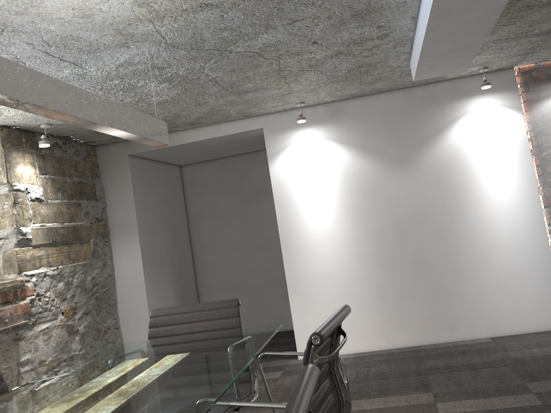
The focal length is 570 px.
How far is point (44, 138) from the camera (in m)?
4.115
